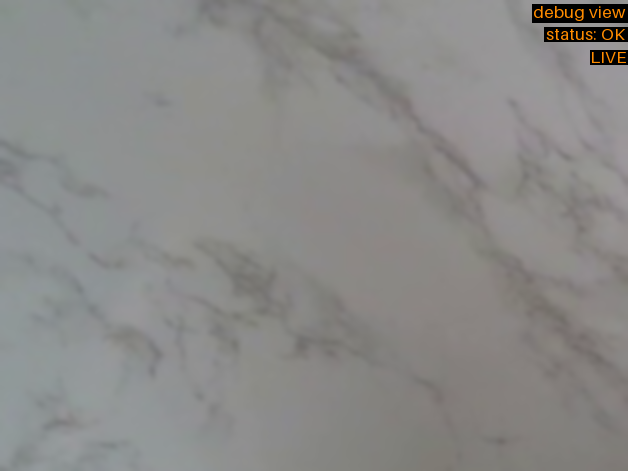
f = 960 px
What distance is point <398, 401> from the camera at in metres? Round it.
0.44 meters
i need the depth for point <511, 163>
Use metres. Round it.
0.50 meters
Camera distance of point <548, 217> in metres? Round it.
0.49 meters
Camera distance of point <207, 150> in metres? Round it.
0.45 meters
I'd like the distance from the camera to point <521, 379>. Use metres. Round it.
0.46 meters
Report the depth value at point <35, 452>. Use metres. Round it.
0.39 meters
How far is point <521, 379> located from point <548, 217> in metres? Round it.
0.09 meters
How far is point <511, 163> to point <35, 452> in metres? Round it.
0.26 meters
